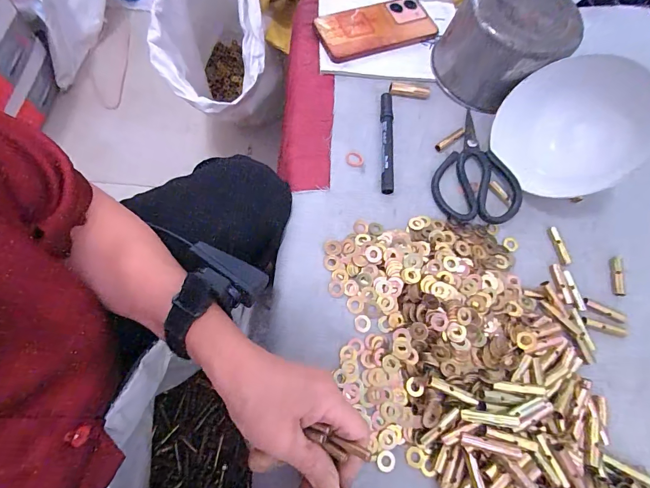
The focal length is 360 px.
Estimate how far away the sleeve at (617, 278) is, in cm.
39.2
